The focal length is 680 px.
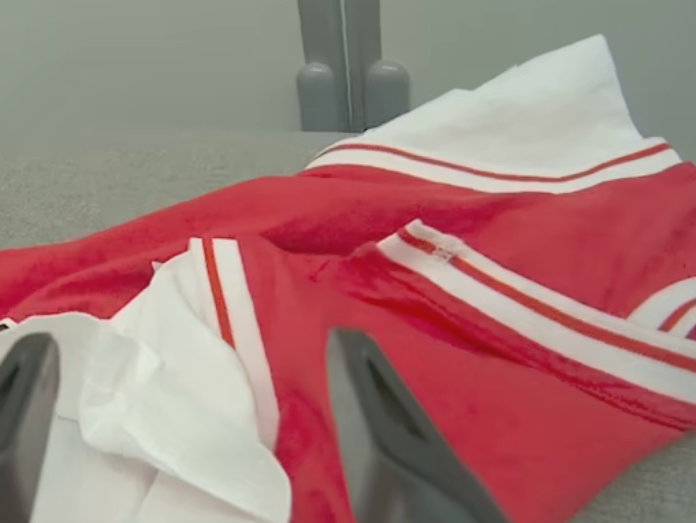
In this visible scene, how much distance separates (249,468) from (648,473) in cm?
11.9

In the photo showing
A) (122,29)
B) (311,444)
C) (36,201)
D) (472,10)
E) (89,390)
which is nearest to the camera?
(89,390)

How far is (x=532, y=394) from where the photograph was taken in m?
0.22

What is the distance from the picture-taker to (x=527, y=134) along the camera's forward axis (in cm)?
29.9

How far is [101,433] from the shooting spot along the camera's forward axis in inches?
5.80

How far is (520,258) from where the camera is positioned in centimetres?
26.3

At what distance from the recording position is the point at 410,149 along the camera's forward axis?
11.61 inches

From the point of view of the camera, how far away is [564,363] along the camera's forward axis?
225 millimetres

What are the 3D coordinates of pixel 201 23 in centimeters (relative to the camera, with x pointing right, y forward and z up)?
(-14.4, 67.3, 23.8)

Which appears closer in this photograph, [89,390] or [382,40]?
[89,390]

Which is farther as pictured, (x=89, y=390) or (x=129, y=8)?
(x=129, y=8)

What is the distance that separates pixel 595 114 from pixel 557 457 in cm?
15.5

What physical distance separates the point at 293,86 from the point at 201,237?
19.24 inches

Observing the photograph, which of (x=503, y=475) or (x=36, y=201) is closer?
(x=503, y=475)

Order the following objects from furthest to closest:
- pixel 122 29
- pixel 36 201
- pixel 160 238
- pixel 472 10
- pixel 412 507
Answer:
pixel 122 29 → pixel 472 10 → pixel 36 201 → pixel 160 238 → pixel 412 507

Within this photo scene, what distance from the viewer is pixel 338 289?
0.24m

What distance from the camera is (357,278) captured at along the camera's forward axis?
248 millimetres

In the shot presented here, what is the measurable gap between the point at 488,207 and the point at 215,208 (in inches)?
4.06

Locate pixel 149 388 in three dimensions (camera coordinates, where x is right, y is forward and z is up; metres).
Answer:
(-0.047, 0.159, -0.031)

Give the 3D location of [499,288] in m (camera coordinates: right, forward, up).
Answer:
(0.047, 0.238, -0.009)

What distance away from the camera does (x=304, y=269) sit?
24.8 centimetres

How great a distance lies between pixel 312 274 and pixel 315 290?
16 mm

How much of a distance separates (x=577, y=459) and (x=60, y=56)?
2.334 ft
